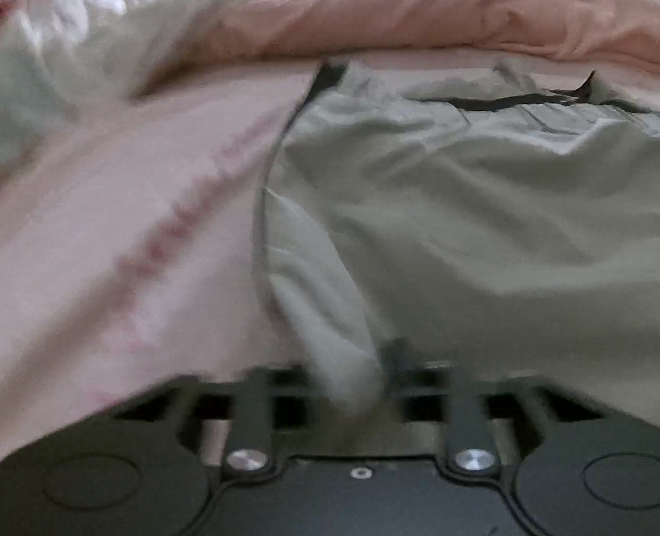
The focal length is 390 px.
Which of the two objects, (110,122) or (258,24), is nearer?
(110,122)

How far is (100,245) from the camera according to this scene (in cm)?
22.1

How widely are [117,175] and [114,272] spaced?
127 millimetres

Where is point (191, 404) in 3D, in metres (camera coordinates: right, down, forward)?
(-0.031, 0.030, 0.078)

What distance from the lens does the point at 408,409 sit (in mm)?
95

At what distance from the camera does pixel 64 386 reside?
0.16 metres

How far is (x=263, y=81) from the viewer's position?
41.7cm

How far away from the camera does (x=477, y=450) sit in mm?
61

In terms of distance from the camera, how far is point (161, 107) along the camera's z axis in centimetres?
37.9

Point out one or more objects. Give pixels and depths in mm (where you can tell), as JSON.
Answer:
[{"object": "pink bed sheet", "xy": [93, 253], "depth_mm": 216}, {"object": "large grey-green garment", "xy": [484, 226]}]

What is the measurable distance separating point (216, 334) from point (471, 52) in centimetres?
55.3

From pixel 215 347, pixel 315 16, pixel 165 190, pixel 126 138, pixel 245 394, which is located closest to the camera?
pixel 245 394

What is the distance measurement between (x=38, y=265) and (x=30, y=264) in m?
0.01

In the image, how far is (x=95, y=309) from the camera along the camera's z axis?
0.19m

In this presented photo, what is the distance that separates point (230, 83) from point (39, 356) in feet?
1.26

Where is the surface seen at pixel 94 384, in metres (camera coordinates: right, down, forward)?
(-0.118, 0.058, 0.160)

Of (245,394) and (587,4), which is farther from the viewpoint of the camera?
(587,4)

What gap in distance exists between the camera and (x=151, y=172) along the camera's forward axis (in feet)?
0.90
